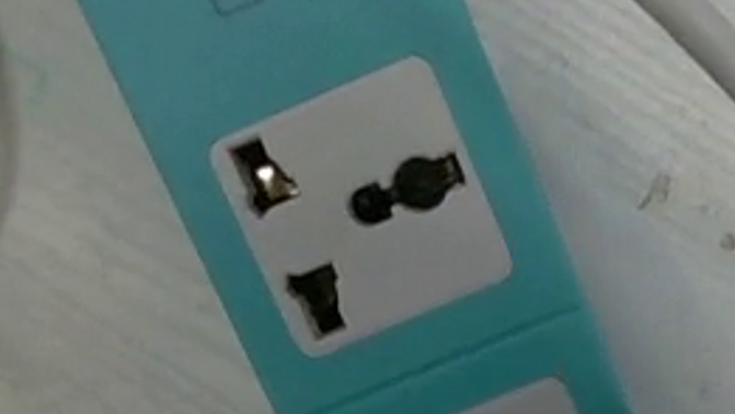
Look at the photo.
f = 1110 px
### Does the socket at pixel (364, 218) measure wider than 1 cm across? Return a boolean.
True

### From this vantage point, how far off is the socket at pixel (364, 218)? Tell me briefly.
It's 15.6 cm away.

